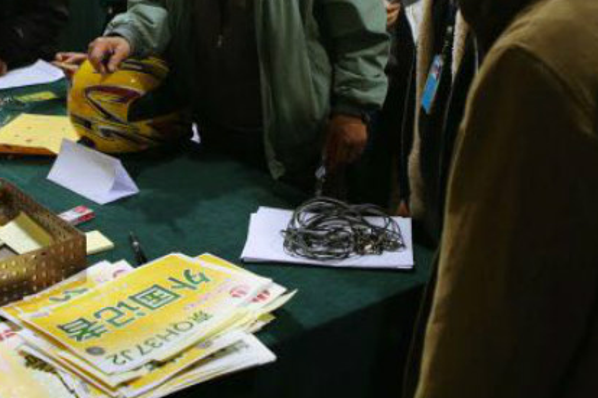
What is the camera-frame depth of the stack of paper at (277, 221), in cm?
182.1
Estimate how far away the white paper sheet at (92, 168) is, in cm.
217.6
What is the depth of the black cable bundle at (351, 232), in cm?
182.7
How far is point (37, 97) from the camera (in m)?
2.923
